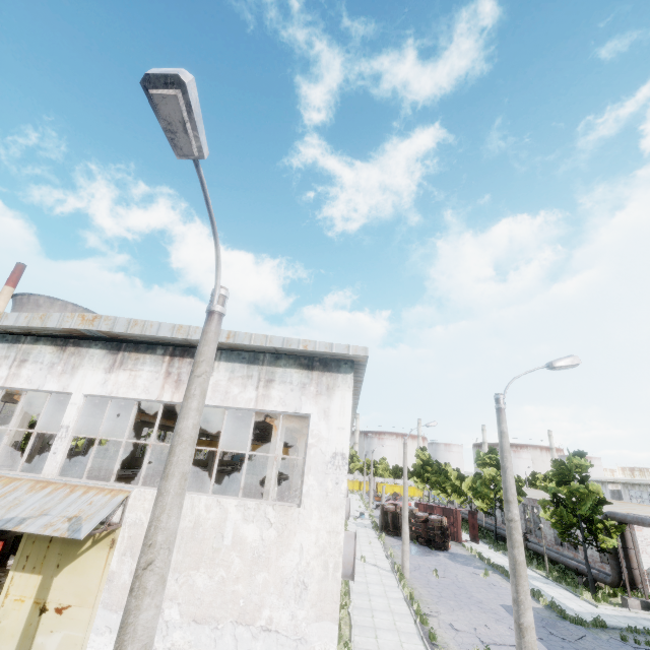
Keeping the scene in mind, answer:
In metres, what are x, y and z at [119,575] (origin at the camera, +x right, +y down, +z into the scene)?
(-5.68, 6.91, 8.97)

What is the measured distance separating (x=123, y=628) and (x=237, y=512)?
647 centimetres

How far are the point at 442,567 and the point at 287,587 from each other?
22.6m

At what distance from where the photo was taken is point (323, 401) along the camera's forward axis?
10.5 m

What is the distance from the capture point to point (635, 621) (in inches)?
725

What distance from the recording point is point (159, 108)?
3.45 metres

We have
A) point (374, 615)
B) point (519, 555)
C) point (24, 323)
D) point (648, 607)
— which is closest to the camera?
point (519, 555)

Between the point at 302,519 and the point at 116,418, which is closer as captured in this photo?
the point at 302,519

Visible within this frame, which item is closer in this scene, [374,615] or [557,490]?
[374,615]

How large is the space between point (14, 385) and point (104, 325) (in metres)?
3.75

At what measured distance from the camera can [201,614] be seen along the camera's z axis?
8.52 m

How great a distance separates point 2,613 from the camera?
345 inches

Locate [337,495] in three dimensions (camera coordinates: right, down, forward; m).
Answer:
(0.37, 4.94, 9.43)

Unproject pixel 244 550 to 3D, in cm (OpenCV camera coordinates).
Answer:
(-224, 627, 902)

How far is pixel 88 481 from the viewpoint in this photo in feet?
33.1

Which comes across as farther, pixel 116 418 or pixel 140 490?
pixel 116 418

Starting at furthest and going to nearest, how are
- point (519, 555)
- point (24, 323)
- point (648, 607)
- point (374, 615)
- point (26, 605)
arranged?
1. point (648, 607)
2. point (374, 615)
3. point (24, 323)
4. point (26, 605)
5. point (519, 555)

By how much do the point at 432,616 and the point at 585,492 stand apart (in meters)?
15.0

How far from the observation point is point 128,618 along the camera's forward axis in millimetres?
3389

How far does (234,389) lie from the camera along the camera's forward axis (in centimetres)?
1082

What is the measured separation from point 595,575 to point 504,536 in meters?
14.4

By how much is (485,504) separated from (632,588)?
52.2 feet

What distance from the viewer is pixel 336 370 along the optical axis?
1088cm
